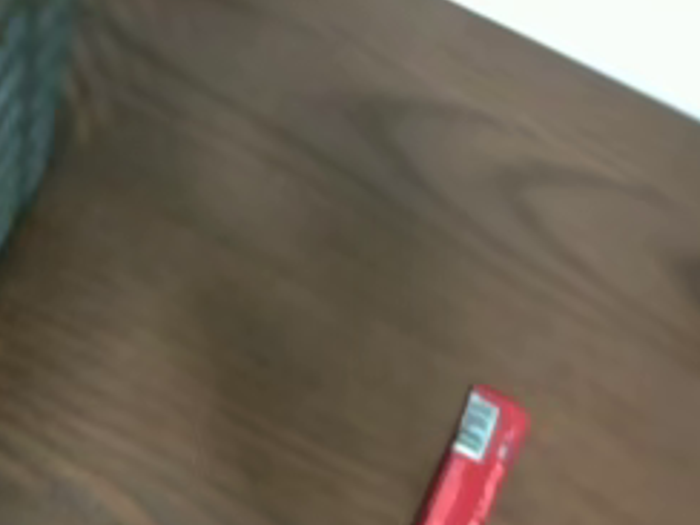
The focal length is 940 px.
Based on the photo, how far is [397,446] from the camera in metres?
0.45

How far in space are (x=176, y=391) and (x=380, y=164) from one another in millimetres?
168

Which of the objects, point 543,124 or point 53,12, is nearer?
point 53,12

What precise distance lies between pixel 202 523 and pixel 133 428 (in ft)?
0.17

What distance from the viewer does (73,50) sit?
0.49 metres

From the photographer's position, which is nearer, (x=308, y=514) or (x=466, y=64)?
(x=308, y=514)

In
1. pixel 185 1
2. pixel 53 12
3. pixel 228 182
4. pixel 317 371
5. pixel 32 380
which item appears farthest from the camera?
pixel 185 1

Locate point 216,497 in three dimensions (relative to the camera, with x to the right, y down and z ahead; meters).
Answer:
(-0.061, 0.107, 0.412)

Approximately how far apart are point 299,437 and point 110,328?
0.10 metres

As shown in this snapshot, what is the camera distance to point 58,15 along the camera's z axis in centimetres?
31.8

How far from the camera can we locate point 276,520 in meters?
0.41

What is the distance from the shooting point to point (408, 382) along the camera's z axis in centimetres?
46.0

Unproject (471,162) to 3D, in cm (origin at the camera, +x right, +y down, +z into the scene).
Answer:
(6.6, -5.4, 52.6)

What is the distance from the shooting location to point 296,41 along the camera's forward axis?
1.738ft

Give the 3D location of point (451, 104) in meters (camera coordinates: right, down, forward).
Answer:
(0.056, -0.087, 0.539)

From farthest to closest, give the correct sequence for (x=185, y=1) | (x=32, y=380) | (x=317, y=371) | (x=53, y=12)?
1. (x=185, y=1)
2. (x=317, y=371)
3. (x=32, y=380)
4. (x=53, y=12)

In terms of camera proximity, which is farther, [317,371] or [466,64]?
[466,64]

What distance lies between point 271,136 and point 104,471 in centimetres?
19.8

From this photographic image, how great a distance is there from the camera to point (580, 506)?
1.499 feet

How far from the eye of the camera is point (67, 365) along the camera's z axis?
0.42 metres

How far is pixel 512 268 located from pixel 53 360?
0.24 meters

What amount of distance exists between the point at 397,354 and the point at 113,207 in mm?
158

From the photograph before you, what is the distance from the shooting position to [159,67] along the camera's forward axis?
0.50m
